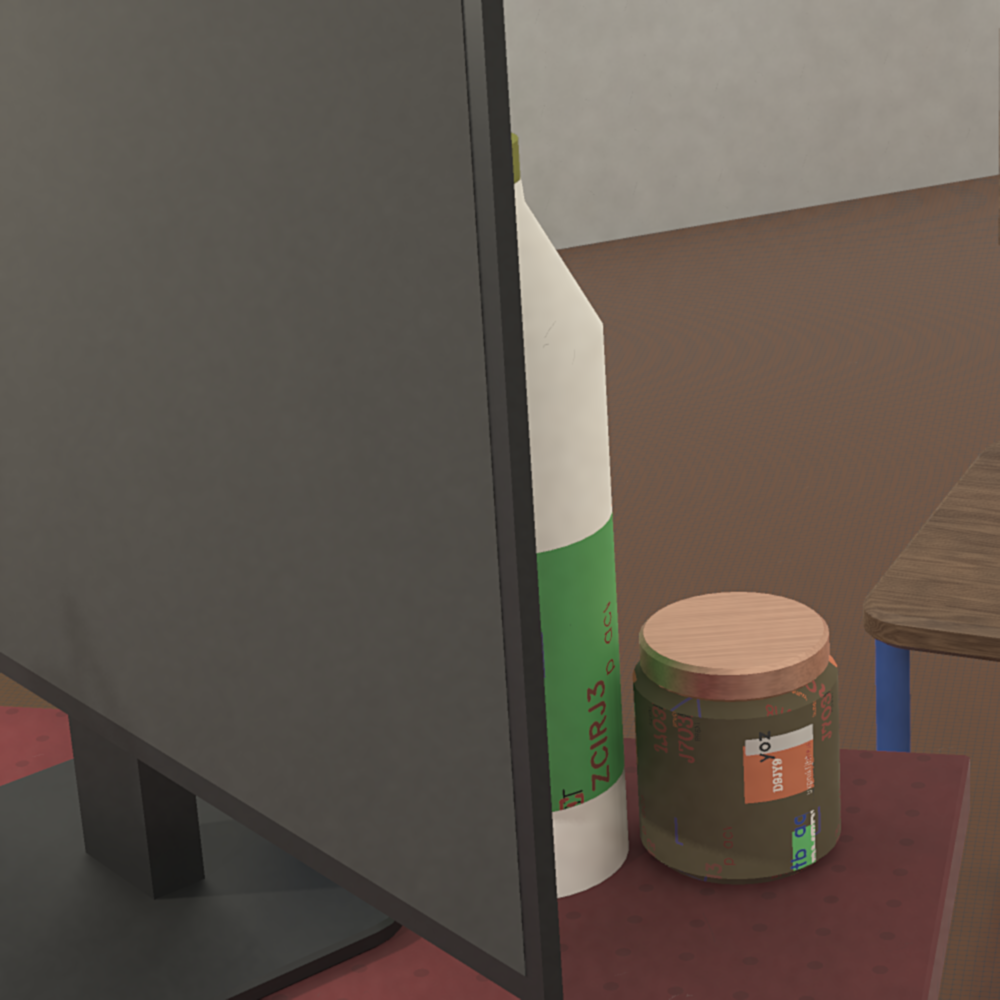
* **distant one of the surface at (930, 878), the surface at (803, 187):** surface at (803, 187)
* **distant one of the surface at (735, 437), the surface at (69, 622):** surface at (735, 437)
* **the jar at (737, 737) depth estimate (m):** 1.18
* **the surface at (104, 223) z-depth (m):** 1.05
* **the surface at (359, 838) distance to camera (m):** 1.03
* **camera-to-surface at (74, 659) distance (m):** 1.18
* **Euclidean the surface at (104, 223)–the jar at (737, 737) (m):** 0.33
